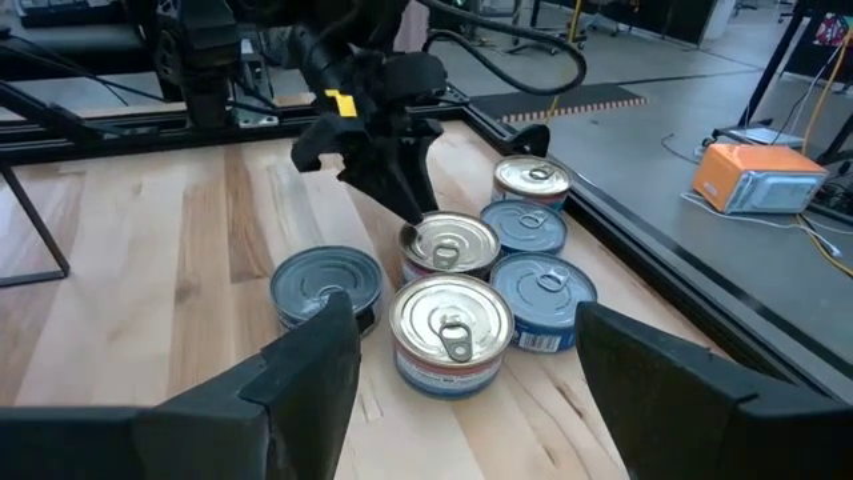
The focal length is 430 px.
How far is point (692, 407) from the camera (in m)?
0.066
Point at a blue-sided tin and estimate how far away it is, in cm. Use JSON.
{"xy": [543, 286], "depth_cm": 34.7}
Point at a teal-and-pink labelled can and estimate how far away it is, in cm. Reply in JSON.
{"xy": [531, 179], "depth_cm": 47.1}
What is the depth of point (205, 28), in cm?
49.3
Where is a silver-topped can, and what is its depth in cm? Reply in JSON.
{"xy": [451, 246], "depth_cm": 36.5}
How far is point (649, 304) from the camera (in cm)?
38.2
